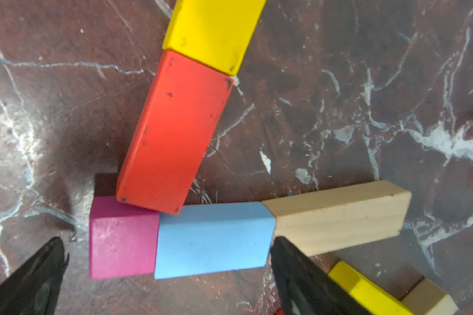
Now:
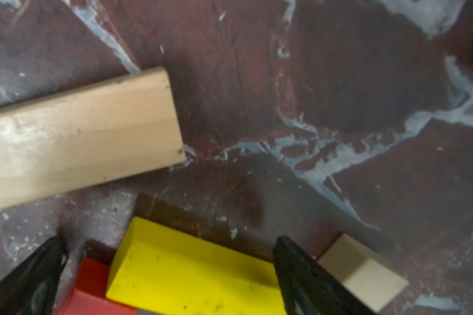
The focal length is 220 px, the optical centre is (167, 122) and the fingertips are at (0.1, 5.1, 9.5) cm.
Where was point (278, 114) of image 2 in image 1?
[423, 209]
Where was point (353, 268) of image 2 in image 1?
[437, 300]
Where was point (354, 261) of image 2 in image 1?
[438, 295]
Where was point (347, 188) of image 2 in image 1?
[435, 251]
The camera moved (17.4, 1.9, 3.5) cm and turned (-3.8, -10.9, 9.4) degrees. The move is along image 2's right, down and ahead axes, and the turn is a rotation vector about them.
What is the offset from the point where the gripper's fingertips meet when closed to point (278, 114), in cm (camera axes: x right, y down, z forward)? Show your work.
In image 1: (423, 209)
Lens distortion: small
Without the rotation = (423, 209) rotated by (3.8, 10.9, -9.4) degrees = (558, 158)
Parallax in x = 558 - 278 = 280 px
Pixels from centre = 558 - 167 = 391 px
Depth = (focal length * move right - pixels from centre * move ahead) / parallax = (220 * 17.4 - 391 * 3.5) / 280 = (3828 - 1368.5) / 280 = 2459.5 / 280 = 8.8 cm
Right of the camera = (x - centre x) * depth / focal length = (278 - 167) * 8.8 / 220 = 4.4 cm
Down from the camera = (y - centre y) * depth / focal length = (114 - 122) * 8.8 / 220 = -0.3 cm
From the fingertips = (right, down, depth) - fingertips = (4.4, -0.3, 8.8) - (0.1, 5.1, 9.5) = (4.3, -5.4, -0.7) cm
Would closing now pinch that exact spot? no
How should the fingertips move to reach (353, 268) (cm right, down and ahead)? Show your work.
In image 1: (437, 300)
Lens distortion: small
Without the rotation = (437, 300) rotated by (3.8, 10.9, -9.4) degrees = (591, 269)
Parallax in x = 591 - 353 = 238 px
Pixels from centre = 591 - 167 = 424 px
Depth = (focal length * move right - pixels from centre * move ahead) / parallax = (220 * 17.4 - 424 * 3.5) / 238 = (3828 - 1484) / 238 = 2344 / 238 = 9.8 cm
Right of the camera: about 8.3 cm
Down from the camera: about 6.2 cm
From the fingertips = (right, down, depth) - fingertips = (8.3, 6.2, 9.8) - (0.1, 5.1, 9.5) = (8.2, 1.1, 0.3) cm
Would closing now pinch that exact spot? no
